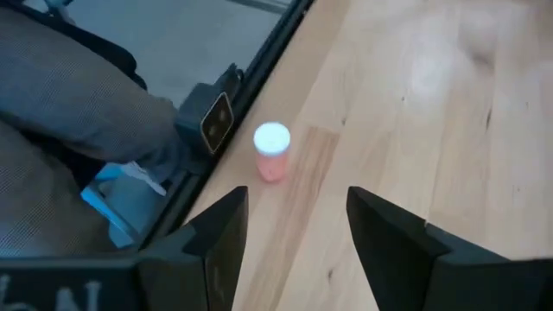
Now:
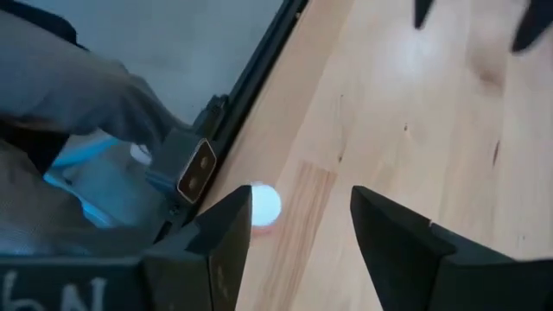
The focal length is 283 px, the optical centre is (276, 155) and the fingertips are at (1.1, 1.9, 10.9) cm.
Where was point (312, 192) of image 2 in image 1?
[317, 151]
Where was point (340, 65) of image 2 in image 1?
[342, 50]
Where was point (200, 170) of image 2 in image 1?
[218, 121]
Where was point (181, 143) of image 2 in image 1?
[205, 94]
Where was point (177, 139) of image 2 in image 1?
[201, 90]
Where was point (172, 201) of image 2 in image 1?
[193, 153]
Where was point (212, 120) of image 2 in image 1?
[231, 83]
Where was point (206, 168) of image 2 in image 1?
[224, 121]
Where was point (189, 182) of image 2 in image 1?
[210, 129]
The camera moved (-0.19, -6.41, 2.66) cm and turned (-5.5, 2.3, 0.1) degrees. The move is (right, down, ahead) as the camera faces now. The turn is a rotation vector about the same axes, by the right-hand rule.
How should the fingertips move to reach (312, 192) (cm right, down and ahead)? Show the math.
In image 1: (317, 151)
Lens distortion: small
With the camera's turn undone = (317, 151) rotated by (5.5, -2.3, -0.1) degrees = (306, 124)
Parallax in y = 124 - 192 = -68 px
Pixels from centre = 124 - 155 = -31 px
Depth = (focal length * move down - pixels from centre * move ahead) / parallax = (283 * (-6.41) - (-31) * 2.66) / (-68) = (-1814.03 - (-82.46)) / (-68) = -1731.57 / (-68) = 25.5 cm
Right of the camera = (x - centre x) * depth / focal length = (312 - 276) * 25.5 / 283 = 3.2 cm
Down from the camera = (y - centre y) * depth / focal length = (192 - 155) * 25.5 / 283 = 3.3 cm
Offset = (right, down, depth) - fingertips = (3.2, 3.3, 25.5) - (1.1, 1.9, 10.9) = (2.1, 1.4, 14.6) cm
Between the fingers? no
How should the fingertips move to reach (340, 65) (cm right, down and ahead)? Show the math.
In image 1: (342, 50)
Lens distortion: small
With the camera's turn undone = (342, 50) rotated by (5.5, -2.3, -0.1) degrees = (332, 19)
Parallax in y = 19 - 65 = -46 px
Pixels from centre = 19 - 155 = -136 px
Depth = (focal length * move down - pixels from centre * move ahead) / parallax = (283 * (-6.41) - (-136) * 2.66) / (-46) = (-1814.03 - (-361.76)) / (-46) = -1452.27 / (-46) = 31.6 cm
Right of the camera = (x - centre x) * depth / focal length = (340 - 276) * 31.6 / 283 = 7.1 cm
Down from the camera = (y - centre y) * depth / focal length = (65 - 155) * 31.6 / 283 = -10.0 cm
Offset = (right, down, depth) - fingertips = (7.1, -10.0, 31.6) - (1.1, 1.9, 10.9) = (6.0, -11.9, 20.7) cm
Between the fingers? no
